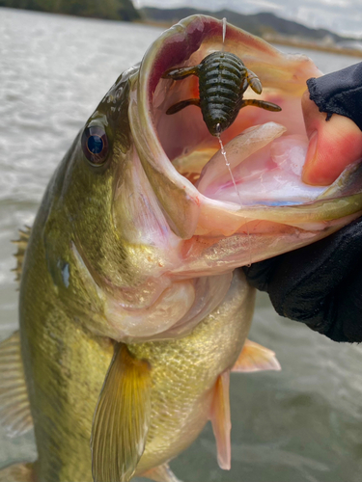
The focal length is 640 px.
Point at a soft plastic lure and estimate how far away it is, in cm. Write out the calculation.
Position in the image: (220, 90)
Edge pixels: (162, 76), (280, 107)
Span in the image = sqrt((280 - 162)**2 + (107 - 76)**2) = 122 px
Actual span ~ 4.8 cm
Distance from the camera = focal length * actual span / span in the image = 640 * 4.8 / 122 = 25.2 cm
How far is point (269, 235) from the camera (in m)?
0.267
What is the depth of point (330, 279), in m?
0.290
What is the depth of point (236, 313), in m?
0.340
